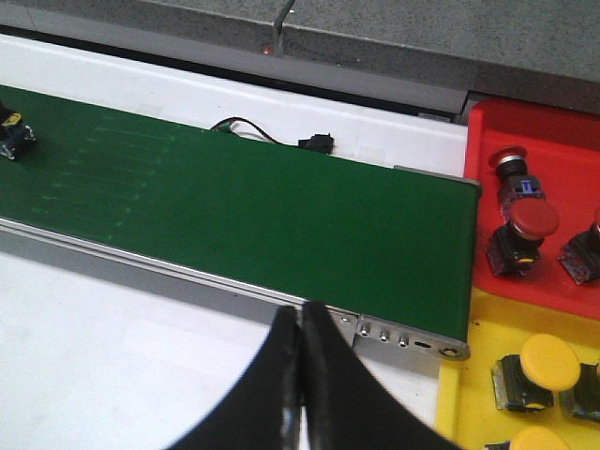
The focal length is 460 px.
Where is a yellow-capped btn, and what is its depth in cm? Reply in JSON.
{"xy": [526, 379], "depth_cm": 33.1}
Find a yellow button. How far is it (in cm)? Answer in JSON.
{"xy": [548, 361], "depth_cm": 30.9}
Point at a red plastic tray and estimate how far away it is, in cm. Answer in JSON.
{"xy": [559, 138], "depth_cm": 52.1}
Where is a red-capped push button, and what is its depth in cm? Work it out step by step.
Pixel: (534, 219)
Edge pixels: (513, 224), (554, 209)
Size in the image = √((554 − 513)² + (224 − 209)²) = 44 px
Physical size ≈ 3.7 cm
Depth = focal length × physical size ÷ size in the image = 460 × 3.7 ÷ 44 = 38.7 cm
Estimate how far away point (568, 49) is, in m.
0.488
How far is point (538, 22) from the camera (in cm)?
51.6
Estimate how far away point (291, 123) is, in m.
0.558
